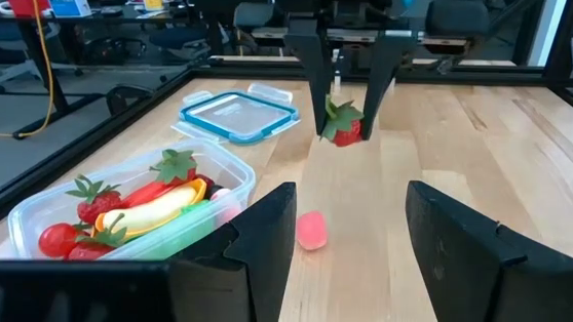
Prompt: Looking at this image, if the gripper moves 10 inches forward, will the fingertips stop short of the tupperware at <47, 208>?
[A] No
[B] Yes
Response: A

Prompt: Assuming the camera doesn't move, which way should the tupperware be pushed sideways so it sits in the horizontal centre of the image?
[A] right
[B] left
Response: A

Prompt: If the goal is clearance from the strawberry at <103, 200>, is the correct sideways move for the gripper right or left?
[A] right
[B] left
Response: A

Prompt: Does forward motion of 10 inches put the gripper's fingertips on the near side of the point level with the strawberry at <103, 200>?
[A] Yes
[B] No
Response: B

